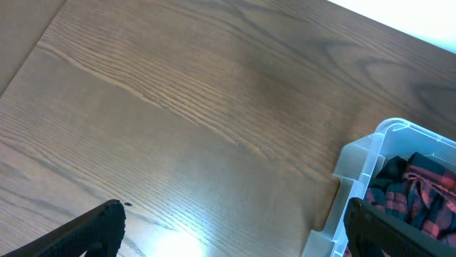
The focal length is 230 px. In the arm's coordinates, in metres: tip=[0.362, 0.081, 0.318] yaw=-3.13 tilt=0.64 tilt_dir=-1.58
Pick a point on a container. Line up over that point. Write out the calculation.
Container: at (400, 138)
Spot straight below the gripper: (225, 181)
Offset right in the picture ≈ 0.250 m
Offset up in the picture ≈ 0.065 m
Picture right, in the arm's axes = (cos(yaw), sin(yaw)) = (cos(-3.13), sin(-3.13)) = (-1.000, -0.012)
Picture up, in the arm's axes = (-sin(yaw), cos(yaw)) = (0.012, -1.000)
Move = offset right × picture right + offset up × picture up = 0.250 × (-1.000, -0.012) + 0.065 × (0.012, -1.000) = (-0.249, -0.068) m
Target = tip + move = (0.362, 0.081) + (-0.249, -0.068) = (0.113, 0.013) m
Length of the move = √((-0.249)² + (-0.068)²) = 0.258 m
Lined up already (within 0.02 m)? 0.258 ≥ 0.02, so no
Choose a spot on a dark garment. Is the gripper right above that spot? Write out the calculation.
Dark garment: at (410, 192)
Spot straight below the gripper: (225, 181)
Offset right in the picture ≈ 0.267 m
Offset up in the picture ≈ -0.010 m
Picture right, in the arm's axes = (cos(yaw), sin(yaw)) = (cos(-3.13), sin(-3.13)) = (-1.000, -0.012)
Picture up, in the arm's axes = (-sin(yaw), cos(yaw)) = (0.012, -1.000)
Move = offset right × picture right + offset up × picture up = 0.267 × (-1.000, -0.012) + (-0.010) × (0.012, -1.000) = (-0.267, 0.007) m
Target = tip + move = (0.362, 0.081) + (-0.267, 0.007) = (0.095, 0.088) m
Length of the move = √((-0.267)² + 0.007²) = 0.267 m
Lined up (within 0.02 m)? 0.267 ≥ 0.02, so no
